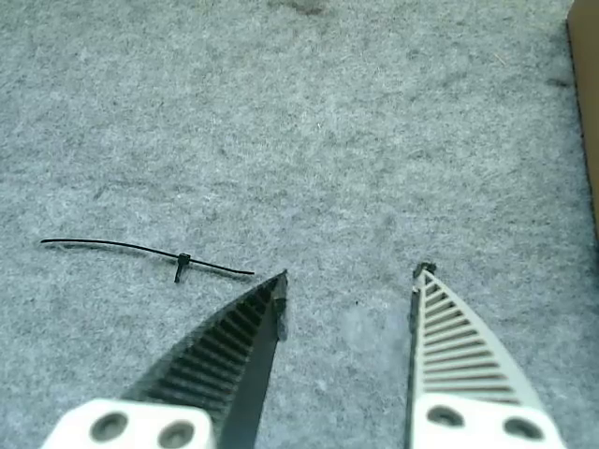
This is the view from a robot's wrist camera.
Which is closer to where the photo was taken from, the spot at pixel (437, 413) or the spot at pixel (19, 248)?
Options: the spot at pixel (19, 248) | the spot at pixel (437, 413)
Answer: the spot at pixel (437, 413)
The spot at pixel (564, 429) or the spot at pixel (120, 131): which one is nearer the camera?
Options: the spot at pixel (120, 131) | the spot at pixel (564, 429)
Answer: the spot at pixel (564, 429)
Please compare the spot at pixel (471, 121) and the spot at pixel (171, 428) and say which is nearer to the camera.
Options: the spot at pixel (471, 121) | the spot at pixel (171, 428)
Answer: the spot at pixel (171, 428)
Please report the distance between the lens and the spot at pixel (133, 18).
Options: 4.7 inches | 9.9 inches | 14.3 inches | 6.9 inches
Answer: 9.9 inches
how far between the spot at pixel (19, 248) and the spot at pixel (564, 429)
Options: 6.1 inches | 10.2 inches | 3.7 inches | 2.2 inches
Answer: 10.2 inches
Not the pixel distance, the real one: how far is the spot at pixel (471, 121) from the spot at pixel (171, 428)?
Options: 29.8 inches | 14.9 inches | 7.4 inches
Answer: 7.4 inches
